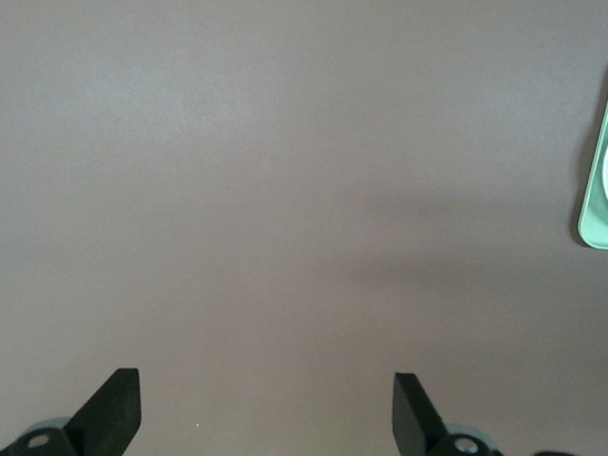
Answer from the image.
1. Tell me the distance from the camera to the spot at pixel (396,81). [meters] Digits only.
0.58
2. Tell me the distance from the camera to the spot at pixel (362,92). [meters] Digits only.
0.58
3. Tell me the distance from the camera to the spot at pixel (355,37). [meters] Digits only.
0.57
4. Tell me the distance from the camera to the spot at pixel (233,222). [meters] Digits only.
0.62
